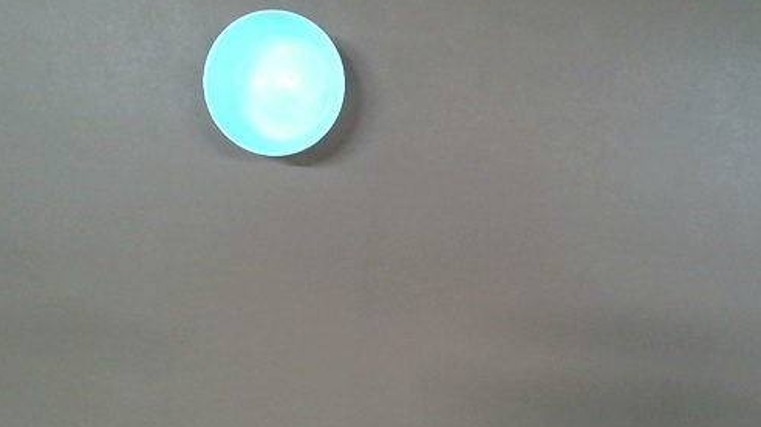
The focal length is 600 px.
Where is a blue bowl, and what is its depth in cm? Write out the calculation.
Position in the image: (273, 78)
Edge pixels: (273, 10), (273, 155)
Span in pixels = 155 - 10 = 145 px
Physical span ~ 12.3 cm
Depth = focal length * physical span / span in pixels = 600 * 12.3 / 145 = 50.9 cm
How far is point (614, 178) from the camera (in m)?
0.540
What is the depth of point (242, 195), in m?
0.555
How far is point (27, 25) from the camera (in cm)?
54.1
